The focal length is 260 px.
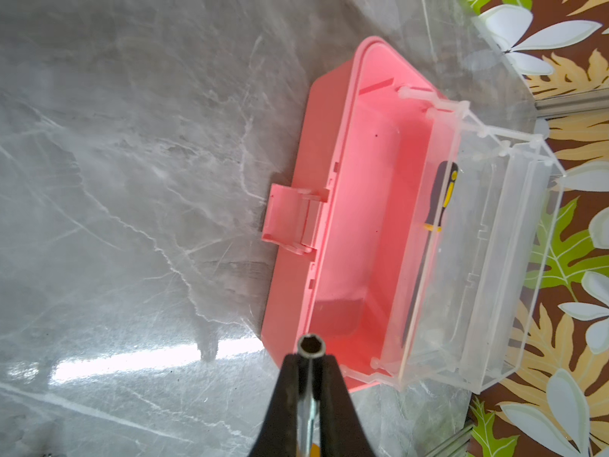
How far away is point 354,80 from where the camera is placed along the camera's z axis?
0.179 metres

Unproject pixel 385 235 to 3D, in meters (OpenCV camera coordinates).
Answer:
(0.100, 0.007, 0.315)

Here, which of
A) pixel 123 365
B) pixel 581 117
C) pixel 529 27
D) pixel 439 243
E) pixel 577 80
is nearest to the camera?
pixel 123 365

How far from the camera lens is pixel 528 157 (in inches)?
9.80

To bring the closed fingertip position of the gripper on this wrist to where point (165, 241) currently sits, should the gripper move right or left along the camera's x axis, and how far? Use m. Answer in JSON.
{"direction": "left", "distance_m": 0.105}

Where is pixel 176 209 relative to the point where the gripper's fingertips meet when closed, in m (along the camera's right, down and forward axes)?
(-0.097, -0.064, 0.100)

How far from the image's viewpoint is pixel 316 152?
20.6 cm

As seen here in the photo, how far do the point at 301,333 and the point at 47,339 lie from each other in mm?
164

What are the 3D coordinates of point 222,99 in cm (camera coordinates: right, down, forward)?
(-6.4, -9.4, 20.0)

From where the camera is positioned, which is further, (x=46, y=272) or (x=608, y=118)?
(x=608, y=118)

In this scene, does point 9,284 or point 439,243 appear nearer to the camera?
point 9,284

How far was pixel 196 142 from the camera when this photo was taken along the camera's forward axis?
195mm

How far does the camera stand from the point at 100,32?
6.14 inches

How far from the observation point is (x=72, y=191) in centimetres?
16.1

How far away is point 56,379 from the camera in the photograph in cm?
17.3

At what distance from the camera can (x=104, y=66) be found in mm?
160

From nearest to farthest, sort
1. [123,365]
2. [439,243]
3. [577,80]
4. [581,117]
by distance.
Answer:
[123,365] → [439,243] → [577,80] → [581,117]

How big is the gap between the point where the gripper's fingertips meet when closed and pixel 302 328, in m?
0.098

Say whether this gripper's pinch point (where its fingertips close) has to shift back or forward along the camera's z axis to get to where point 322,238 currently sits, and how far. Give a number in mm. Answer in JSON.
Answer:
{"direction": "forward", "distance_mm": 91}

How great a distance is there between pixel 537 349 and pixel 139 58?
819mm

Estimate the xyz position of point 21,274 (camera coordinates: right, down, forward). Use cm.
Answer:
(-16.9, 2.5, 15.5)

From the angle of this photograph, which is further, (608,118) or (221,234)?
(608,118)

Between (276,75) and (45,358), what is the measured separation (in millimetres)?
252

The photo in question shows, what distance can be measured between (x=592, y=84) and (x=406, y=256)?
617 mm

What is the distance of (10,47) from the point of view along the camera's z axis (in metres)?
0.138

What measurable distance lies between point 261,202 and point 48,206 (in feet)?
0.454

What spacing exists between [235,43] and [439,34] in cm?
28.5
